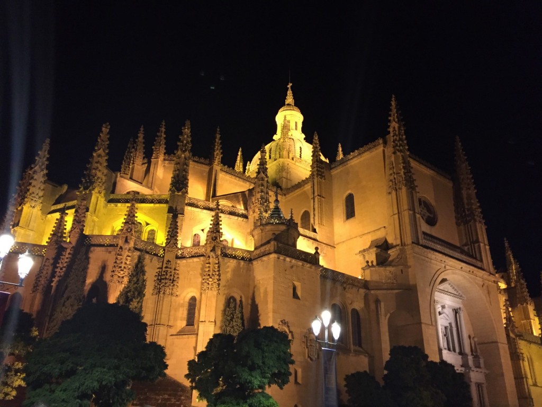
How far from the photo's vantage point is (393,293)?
2855cm

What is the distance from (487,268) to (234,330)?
22532 mm

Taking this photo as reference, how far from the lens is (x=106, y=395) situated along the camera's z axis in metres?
15.8

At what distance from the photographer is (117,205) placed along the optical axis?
1214 inches

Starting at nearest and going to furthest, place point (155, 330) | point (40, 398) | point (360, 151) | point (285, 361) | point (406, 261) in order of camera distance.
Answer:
point (40, 398)
point (285, 361)
point (155, 330)
point (406, 261)
point (360, 151)

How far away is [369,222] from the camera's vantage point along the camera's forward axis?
32969 millimetres

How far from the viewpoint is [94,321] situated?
57.0 feet

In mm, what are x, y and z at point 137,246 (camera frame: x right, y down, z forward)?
(-7136, 2303, 24750)

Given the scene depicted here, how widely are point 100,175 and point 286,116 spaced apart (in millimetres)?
30709

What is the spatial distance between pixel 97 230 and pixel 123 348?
14.7 metres

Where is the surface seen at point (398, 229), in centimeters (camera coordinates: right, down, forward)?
(835, 168, 3042)

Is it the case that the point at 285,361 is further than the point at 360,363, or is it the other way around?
the point at 360,363

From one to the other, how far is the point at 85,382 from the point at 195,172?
83.8ft

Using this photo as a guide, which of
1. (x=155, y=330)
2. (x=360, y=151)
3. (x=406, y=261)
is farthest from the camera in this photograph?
(x=360, y=151)

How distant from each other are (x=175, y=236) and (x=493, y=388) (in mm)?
24658

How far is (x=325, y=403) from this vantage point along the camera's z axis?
22.8m

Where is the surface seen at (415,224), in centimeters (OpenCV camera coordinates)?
(949, 138, 3048)

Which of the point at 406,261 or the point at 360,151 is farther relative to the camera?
the point at 360,151

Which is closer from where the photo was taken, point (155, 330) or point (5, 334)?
point (5, 334)

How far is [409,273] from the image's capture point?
1136 inches

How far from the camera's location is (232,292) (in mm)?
24219

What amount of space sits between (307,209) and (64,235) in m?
19.0

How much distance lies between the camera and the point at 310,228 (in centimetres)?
3612
